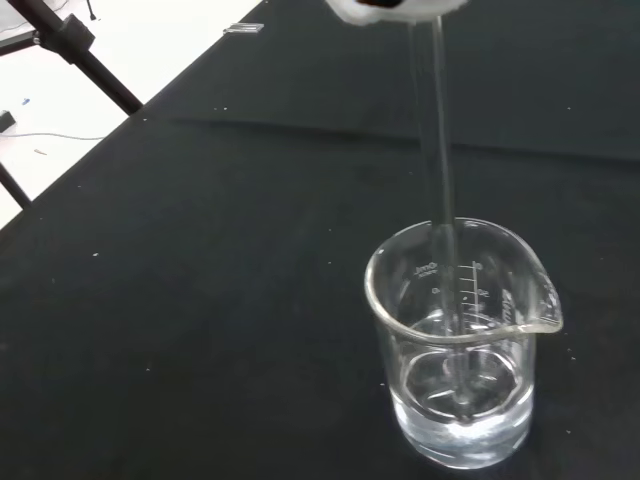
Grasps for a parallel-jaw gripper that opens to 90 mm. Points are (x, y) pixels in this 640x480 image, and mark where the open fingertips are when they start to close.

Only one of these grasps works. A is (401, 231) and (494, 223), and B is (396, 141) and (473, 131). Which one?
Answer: B

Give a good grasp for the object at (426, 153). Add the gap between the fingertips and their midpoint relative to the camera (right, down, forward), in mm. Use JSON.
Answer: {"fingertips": [[405, 140], [464, 132]], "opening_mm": 44, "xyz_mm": [86, -81, 472]}

